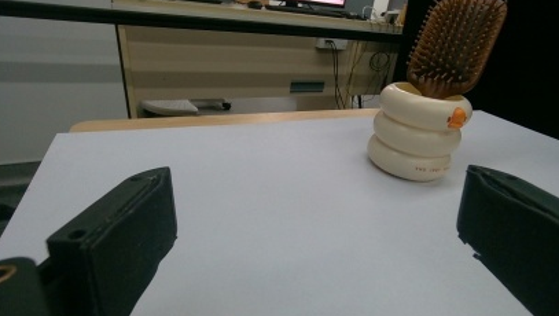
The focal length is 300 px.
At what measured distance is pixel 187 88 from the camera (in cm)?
143.8

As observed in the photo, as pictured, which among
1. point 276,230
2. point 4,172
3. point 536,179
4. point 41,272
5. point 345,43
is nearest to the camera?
point 41,272

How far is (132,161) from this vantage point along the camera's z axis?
1.092 ft

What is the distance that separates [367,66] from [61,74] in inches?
59.78

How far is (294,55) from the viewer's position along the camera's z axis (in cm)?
156.4

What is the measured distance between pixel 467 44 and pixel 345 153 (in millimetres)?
189

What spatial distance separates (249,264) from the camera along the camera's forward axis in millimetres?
220

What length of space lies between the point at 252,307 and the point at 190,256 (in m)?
0.063

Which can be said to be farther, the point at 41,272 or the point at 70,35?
the point at 70,35

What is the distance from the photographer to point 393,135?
339 mm

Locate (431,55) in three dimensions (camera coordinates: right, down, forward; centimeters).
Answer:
(18.2, -12.2, 35.0)

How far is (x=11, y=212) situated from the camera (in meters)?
1.064

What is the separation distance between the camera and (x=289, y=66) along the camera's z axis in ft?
5.201

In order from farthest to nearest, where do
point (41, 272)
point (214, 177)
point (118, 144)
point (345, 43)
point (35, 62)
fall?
1. point (345, 43)
2. point (35, 62)
3. point (118, 144)
4. point (214, 177)
5. point (41, 272)

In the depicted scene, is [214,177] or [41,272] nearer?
[41,272]

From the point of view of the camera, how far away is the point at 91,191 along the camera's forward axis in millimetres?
279

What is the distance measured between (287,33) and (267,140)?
87.8cm

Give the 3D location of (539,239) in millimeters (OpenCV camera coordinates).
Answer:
(57, 18, 64)

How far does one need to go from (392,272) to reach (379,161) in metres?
0.164

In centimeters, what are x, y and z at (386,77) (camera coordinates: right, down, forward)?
(67.1, -50.3, 185.4)

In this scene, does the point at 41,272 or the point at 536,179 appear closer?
the point at 41,272

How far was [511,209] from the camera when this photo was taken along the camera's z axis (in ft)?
0.230

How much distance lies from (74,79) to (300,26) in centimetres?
92.5
